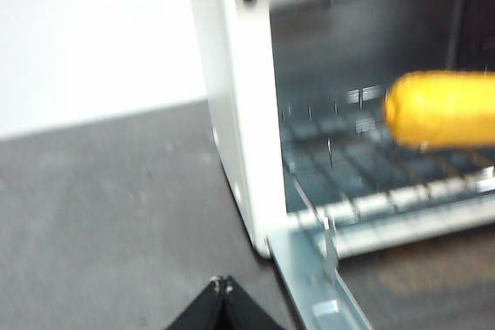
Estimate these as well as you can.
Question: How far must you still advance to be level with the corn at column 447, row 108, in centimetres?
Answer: 15.4 centimetres

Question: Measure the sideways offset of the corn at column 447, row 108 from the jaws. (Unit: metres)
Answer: right: 0.142 metres

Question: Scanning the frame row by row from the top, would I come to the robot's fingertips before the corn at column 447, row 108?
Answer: no

